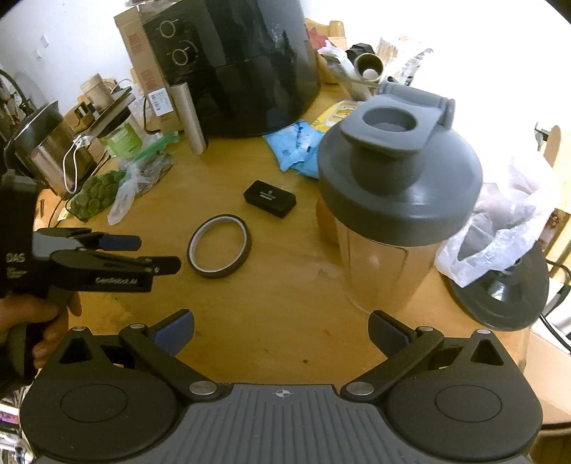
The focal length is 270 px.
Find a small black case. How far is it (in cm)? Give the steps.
Pixel: (274, 200)
Edges: (264, 210), (275, 186)
Apparent span = √((275 − 264)² + (210 − 186)²) = 26 px
True span ≈ 3.6 cm
Distance from the camera = focal length × true span ÷ apparent span = 270 × 3.6 ÷ 26 = 37.4 cm
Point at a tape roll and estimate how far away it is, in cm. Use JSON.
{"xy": [228, 270], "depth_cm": 31.2}
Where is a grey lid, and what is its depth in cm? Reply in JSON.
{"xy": [401, 179], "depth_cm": 9.7}
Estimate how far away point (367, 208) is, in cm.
11.0
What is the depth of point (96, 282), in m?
0.166
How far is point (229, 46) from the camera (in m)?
0.312
